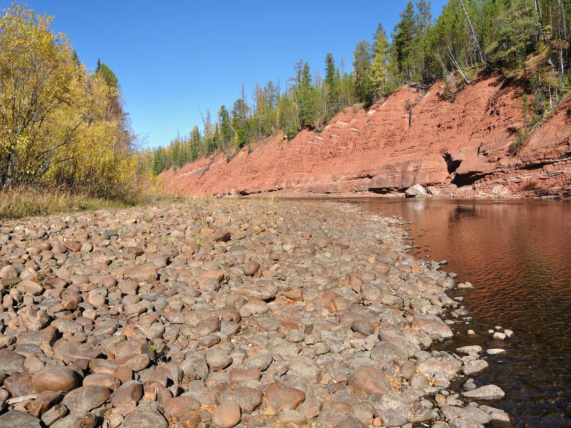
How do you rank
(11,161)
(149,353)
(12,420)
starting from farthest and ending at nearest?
(11,161), (149,353), (12,420)

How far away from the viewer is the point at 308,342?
3677mm

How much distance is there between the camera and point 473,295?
5.39 m

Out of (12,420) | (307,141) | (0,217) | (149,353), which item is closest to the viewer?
(12,420)

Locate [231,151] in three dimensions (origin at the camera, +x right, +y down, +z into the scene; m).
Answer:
(-13.30, -15.33, 75.54)

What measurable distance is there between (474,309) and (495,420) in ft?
8.12

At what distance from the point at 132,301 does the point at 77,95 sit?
11.6m

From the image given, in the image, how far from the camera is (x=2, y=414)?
224 cm

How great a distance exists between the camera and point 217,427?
248 centimetres

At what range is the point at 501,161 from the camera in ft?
89.0

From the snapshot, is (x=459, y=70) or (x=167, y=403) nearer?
(x=167, y=403)

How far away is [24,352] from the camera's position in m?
2.97

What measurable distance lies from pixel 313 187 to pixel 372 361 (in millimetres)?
43219

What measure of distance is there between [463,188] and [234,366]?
106 ft

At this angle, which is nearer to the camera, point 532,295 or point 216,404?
point 216,404

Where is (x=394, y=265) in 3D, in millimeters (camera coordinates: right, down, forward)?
(2388, 1135, 6868)

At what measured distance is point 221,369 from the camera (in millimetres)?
3177

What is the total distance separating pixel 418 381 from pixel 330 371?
845 millimetres

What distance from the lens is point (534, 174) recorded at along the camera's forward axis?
24515 mm

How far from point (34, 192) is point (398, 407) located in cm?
1113

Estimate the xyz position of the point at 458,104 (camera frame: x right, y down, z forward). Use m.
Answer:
(20.62, -13.10, 37.70)

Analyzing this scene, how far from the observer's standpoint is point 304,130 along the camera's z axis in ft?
185

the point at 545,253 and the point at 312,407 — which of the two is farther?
the point at 545,253
